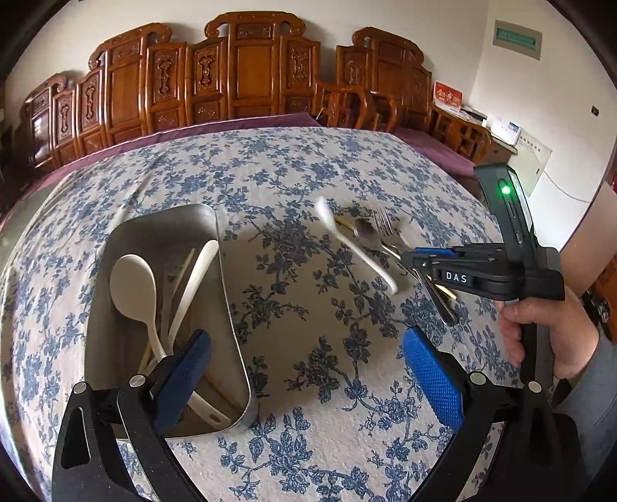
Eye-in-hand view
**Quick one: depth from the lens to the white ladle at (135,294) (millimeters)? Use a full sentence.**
The distance from the camera to the white ladle at (135,294) is 169 mm.

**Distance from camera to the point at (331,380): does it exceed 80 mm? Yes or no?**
yes

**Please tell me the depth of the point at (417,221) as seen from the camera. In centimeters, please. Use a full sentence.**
In this image, the depth of the point at (417,221) is roughly 33.3 cm.

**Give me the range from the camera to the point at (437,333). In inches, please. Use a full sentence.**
The range from the camera to the point at (437,333) is 8.1 in.

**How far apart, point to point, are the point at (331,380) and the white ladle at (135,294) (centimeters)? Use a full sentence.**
A string stretched from the point at (331,380) to the white ladle at (135,294) would measure 18.3 cm.

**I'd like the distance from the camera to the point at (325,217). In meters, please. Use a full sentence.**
Along the camera's viewing axis, the point at (325,217) is 0.304 m out.

